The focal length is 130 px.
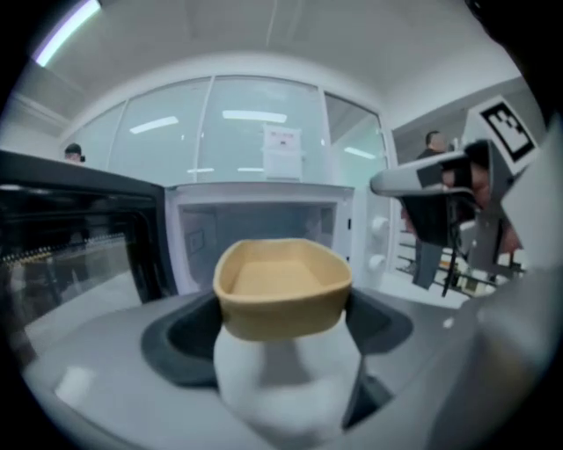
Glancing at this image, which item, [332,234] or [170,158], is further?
[170,158]

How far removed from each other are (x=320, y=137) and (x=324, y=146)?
0.09 meters

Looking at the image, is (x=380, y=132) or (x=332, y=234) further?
(x=380, y=132)

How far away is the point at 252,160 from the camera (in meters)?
0.92

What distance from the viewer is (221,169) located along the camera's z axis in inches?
34.59

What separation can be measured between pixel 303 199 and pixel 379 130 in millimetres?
1990

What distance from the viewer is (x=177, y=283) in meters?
0.17

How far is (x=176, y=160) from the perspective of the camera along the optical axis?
31.37 inches

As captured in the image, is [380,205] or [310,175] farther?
[310,175]

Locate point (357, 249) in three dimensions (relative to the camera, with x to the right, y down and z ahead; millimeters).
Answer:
(150, 47, 244)

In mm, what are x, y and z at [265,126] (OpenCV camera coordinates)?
(-140, -807, 918)

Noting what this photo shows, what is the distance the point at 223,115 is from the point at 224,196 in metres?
1.14

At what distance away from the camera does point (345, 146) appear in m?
1.25

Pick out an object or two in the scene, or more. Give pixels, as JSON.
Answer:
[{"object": "container", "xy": [282, 286]}]

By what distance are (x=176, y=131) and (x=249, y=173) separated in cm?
74.3

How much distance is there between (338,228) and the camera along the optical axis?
24.5cm

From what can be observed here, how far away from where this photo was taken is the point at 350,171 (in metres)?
1.30

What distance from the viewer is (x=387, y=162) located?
1269 millimetres
